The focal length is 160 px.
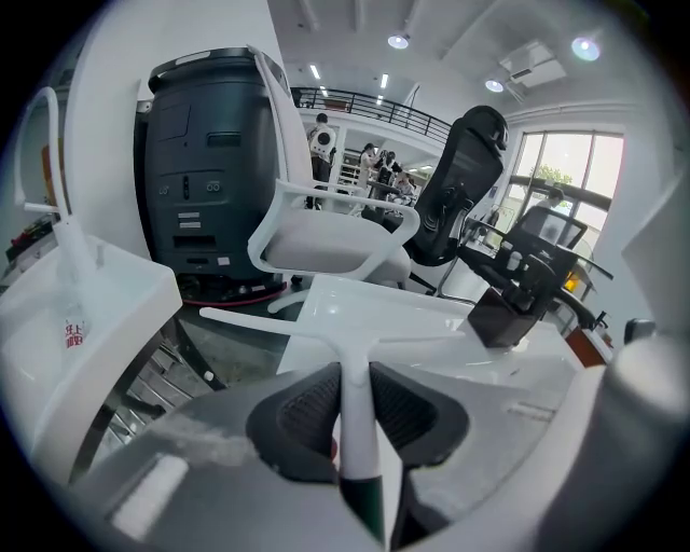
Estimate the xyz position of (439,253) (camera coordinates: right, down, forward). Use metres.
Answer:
(0.458, -0.124, 0.742)

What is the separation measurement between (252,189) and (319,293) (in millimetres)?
556

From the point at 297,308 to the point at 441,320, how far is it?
26.88 inches

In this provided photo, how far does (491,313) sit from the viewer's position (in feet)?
0.545

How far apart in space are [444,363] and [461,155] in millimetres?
771

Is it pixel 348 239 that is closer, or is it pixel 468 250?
pixel 348 239

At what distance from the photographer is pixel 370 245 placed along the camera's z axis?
0.444 m

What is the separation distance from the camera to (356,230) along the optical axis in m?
0.565

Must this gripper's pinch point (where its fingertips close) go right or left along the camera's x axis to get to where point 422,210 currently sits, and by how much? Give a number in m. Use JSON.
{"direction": "right", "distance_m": 0.335}

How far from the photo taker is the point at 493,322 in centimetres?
15.6

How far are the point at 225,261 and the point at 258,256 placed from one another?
0.338 metres

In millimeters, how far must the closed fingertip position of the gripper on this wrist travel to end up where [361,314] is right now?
63

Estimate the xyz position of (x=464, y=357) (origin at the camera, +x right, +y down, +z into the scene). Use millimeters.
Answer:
(130, 88, 148)

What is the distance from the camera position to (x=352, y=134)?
4065 mm

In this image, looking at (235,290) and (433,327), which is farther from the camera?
(235,290)

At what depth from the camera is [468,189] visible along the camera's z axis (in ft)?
1.985

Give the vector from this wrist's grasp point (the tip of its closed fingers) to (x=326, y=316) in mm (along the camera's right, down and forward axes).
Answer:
(-29, -16, 49)

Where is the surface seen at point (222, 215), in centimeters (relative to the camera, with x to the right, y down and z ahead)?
(-45.4, -23.3, 48.7)

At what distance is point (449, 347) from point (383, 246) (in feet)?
0.895

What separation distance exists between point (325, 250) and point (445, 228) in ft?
2.074

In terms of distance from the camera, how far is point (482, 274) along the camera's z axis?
68.2 cm

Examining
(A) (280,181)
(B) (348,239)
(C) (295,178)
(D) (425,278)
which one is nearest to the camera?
(A) (280,181)

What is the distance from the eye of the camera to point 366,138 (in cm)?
412.9

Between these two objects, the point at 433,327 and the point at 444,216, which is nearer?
the point at 433,327

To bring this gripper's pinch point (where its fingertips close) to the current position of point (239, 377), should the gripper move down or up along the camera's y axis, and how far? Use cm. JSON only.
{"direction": "down", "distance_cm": 30.9}

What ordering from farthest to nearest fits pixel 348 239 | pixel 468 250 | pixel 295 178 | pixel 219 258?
pixel 468 250 > pixel 219 258 > pixel 348 239 > pixel 295 178

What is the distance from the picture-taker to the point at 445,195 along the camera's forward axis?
0.631m
